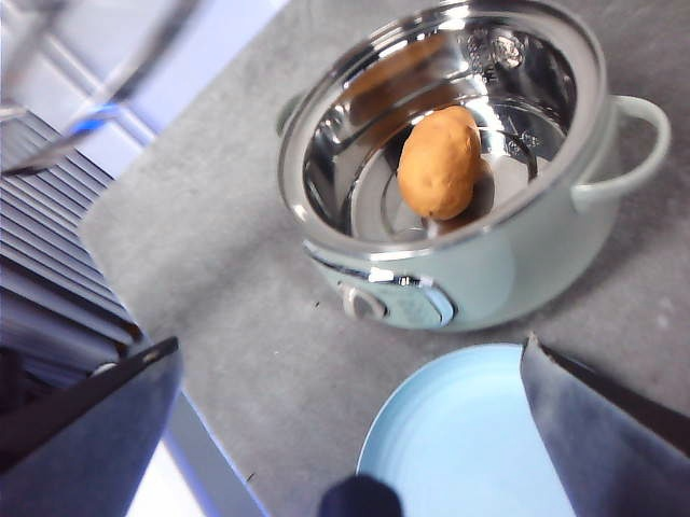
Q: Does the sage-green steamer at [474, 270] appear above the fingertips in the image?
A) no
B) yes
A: B)
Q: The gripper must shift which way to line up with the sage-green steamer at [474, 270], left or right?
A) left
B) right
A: B)
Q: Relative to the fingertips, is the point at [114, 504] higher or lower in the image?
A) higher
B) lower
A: B)
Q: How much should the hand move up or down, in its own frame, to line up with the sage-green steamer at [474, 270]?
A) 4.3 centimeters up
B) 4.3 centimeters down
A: B)
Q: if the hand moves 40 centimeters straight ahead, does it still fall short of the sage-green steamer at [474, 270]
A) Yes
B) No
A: B)
